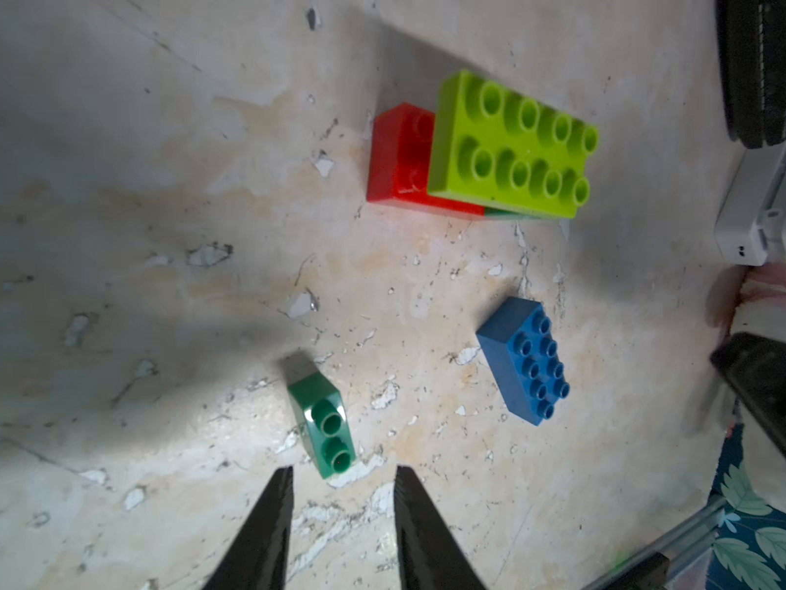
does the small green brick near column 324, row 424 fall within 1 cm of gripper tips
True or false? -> False.
